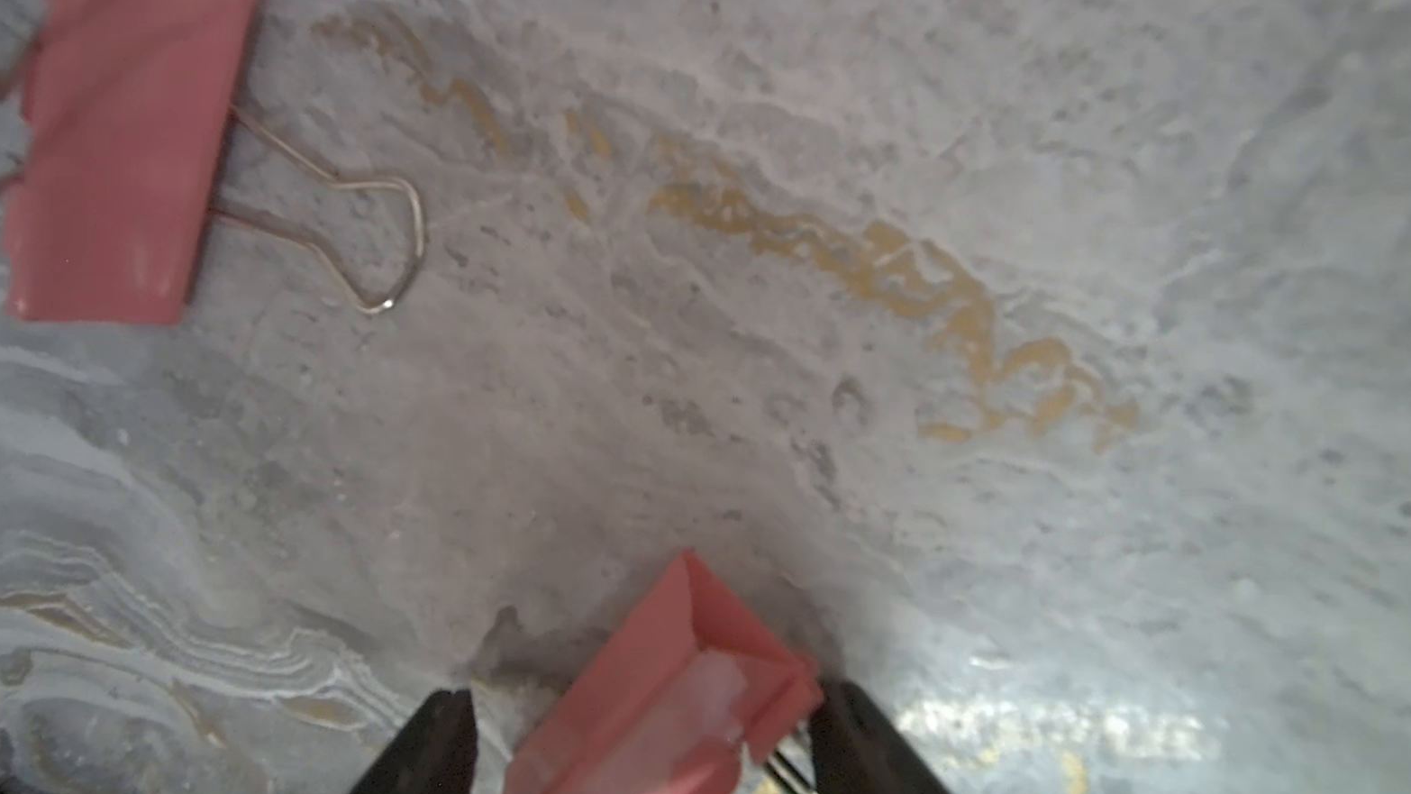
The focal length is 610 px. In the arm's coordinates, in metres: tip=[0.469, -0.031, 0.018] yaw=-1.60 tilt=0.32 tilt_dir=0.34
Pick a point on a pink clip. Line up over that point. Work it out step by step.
Pink clip: at (636, 745)
Going straight down, the gripper lands at: (644, 706)
Gap right in the image ≈ 0.001 m
Gap up in the image ≈ 0.005 m, ignoring height (the point only appears below the landing spot because of the viewpoint)
Image right, in the arm's axes = (cos(yaw), sin(yaw)) = (cos(-1.60), sin(-1.60)) = (-0.029, -1.000)
Image up, in the arm's axes = (-sin(yaw), cos(yaw)) = (1.000, -0.029)
Move = gap right × image right + gap up × image up = 0.001 × (-0.029, -1.000) + 0.005 × (1.000, -0.029) = (0.005, -0.001) m
New position = tip + move = (0.469, -0.031) + (0.005, -0.001) = (0.474, -0.032) m
Distance to move = √(0.005² + (-0.001)²) = 0.005 m
Lined up before moving (within 0.02 m)? 0.005 < 0.02, so yes
